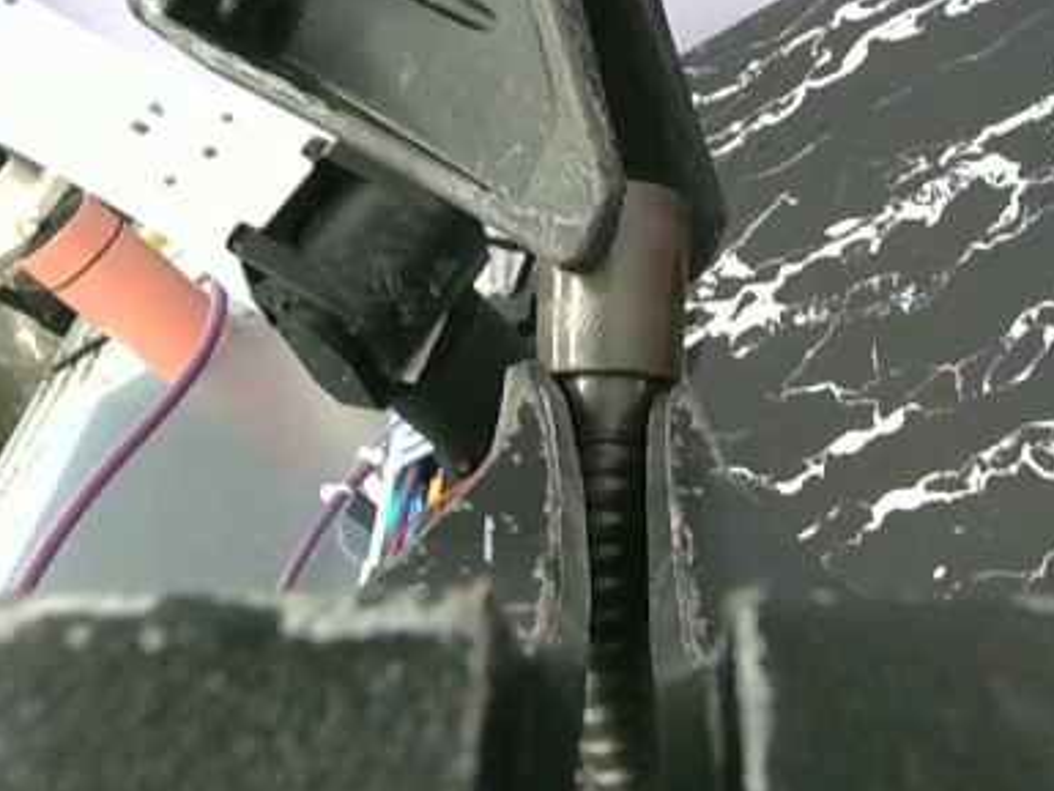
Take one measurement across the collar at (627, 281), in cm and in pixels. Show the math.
Real size ≈ 1.9 cm
Endpoints: (540, 281), (685, 281)
Size in pixels = 685 − 540 = 145 px
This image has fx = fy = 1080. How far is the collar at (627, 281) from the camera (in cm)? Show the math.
Distance = focal length × real size ÷ size in pixels = 1080 × 1.9 ÷ 145 = 14.2 cm
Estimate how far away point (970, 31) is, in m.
0.509
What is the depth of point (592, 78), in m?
0.135
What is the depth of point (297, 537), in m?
0.536
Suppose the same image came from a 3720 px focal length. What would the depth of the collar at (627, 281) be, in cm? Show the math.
Distance = focal length × real size ÷ size in pixels = 3720 × 1.9 ÷ 145 = 48.7 cm
